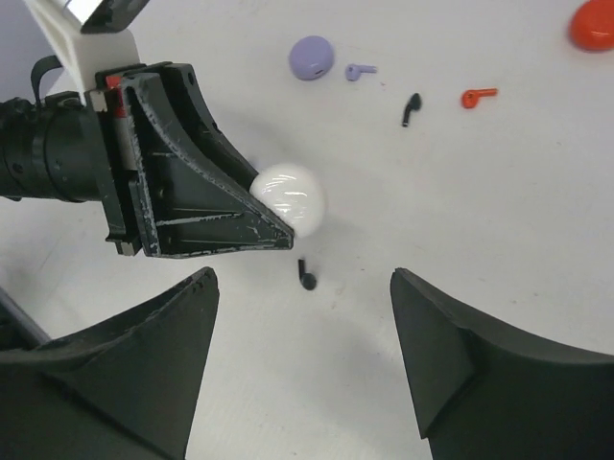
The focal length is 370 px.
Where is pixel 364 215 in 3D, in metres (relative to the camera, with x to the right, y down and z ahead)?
(0.051, -0.016, 0.345)

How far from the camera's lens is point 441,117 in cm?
35.2

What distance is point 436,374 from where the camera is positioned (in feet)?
0.327

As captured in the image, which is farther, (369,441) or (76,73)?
(369,441)

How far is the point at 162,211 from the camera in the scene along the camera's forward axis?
0.686ft

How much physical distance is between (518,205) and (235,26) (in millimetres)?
401

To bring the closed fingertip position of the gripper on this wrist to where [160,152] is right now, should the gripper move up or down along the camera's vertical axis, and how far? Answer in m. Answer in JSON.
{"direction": "up", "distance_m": 0.060}

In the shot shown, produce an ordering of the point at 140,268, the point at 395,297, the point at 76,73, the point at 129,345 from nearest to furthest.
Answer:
the point at 129,345 → the point at 395,297 → the point at 76,73 → the point at 140,268

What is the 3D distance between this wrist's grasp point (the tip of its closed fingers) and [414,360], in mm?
52

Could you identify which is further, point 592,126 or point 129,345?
point 592,126

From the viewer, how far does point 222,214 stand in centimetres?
21.5

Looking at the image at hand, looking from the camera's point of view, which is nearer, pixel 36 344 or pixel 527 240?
pixel 527 240

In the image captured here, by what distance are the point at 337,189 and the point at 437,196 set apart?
0.093 meters

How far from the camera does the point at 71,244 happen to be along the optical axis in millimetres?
445

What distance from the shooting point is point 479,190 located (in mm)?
321

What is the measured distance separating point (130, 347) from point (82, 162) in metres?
0.163

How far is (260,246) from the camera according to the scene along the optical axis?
226 millimetres

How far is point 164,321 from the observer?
0.309 ft

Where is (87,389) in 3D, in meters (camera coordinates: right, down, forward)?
(-0.037, 0.026, 0.061)

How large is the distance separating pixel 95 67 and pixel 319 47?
28.0 centimetres

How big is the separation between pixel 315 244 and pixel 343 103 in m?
0.155

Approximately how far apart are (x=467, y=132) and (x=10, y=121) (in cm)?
34.1

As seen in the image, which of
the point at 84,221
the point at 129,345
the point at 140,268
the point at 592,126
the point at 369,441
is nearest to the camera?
the point at 129,345

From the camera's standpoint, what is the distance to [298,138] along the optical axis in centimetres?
39.3

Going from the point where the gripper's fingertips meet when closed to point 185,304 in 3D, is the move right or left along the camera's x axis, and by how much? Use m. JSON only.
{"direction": "left", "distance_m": 0.035}

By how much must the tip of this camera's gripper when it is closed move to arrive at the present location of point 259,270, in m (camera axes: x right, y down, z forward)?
(-0.046, 0.019, 0.210)

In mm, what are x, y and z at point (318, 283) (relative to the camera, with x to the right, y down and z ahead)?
(9, 46, 338)
